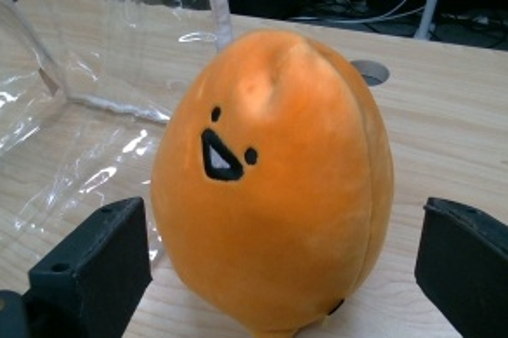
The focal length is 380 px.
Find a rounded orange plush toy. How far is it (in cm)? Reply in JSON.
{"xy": [273, 177], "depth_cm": 13.2}
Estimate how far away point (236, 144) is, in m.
0.138
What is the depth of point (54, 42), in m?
0.467
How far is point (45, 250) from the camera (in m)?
0.259
